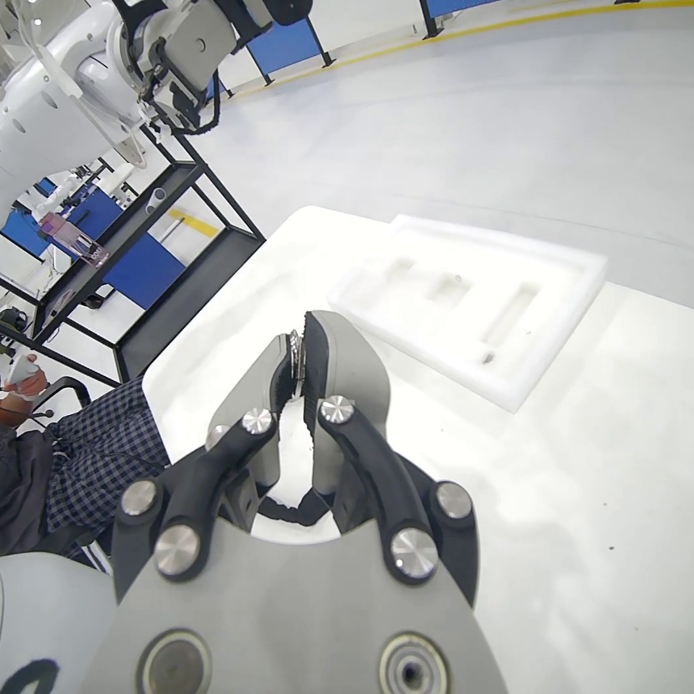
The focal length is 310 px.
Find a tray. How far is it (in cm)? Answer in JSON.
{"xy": [544, 308], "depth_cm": 34.5}
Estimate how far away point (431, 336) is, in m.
0.397
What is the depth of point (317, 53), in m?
3.352
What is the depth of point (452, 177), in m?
1.443
